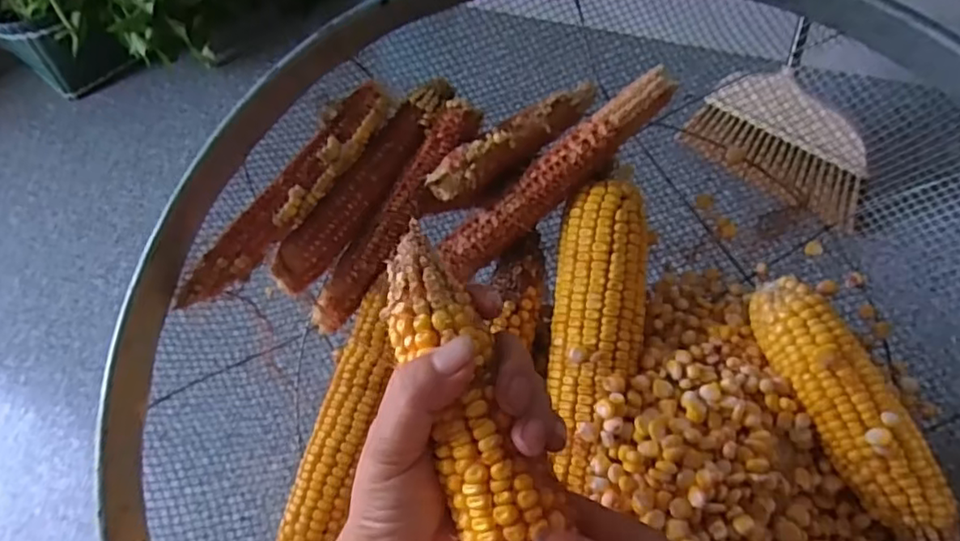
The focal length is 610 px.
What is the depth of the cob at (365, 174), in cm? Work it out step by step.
Edges: (451, 86), (280, 283)
Real size ≈ 16.7 cm
Size in the image = √((451 - 280)² + (283 - 86)²) = 261 px
Distance = focal length × real size / size in the image = 610 × 16.7 / 261 = 39.0 cm
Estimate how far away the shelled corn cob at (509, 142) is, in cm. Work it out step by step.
Edges: (429, 191), (595, 96)
Real size ≈ 12.2 cm
Size in the image = √((595 - 429)² + (191 - 96)²) = 191 px
Distance = focal length × real size / size in the image = 610 × 12.2 / 191 = 39.0 cm
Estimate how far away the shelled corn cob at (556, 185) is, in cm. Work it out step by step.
Edges: (447, 269), (669, 75)
Real size ≈ 18.3 cm
Size in the image = √((669 - 447)² + (269 - 75)²) = 295 px
Distance = focal length × real size / size in the image = 610 × 18.3 / 295 = 37.8 cm
